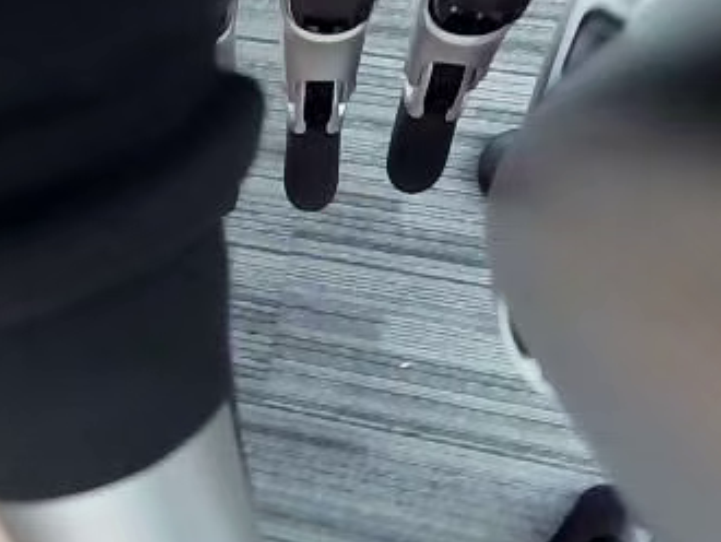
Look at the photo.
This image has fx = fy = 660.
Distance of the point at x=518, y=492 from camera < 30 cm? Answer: no
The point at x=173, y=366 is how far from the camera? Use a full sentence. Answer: In this image, the depth of the point at x=173, y=366 is roughly 5.8 cm.
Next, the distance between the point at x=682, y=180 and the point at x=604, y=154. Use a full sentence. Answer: Measured in 3D, the distance from the point at x=682, y=180 to the point at x=604, y=154 is 1.9 cm.
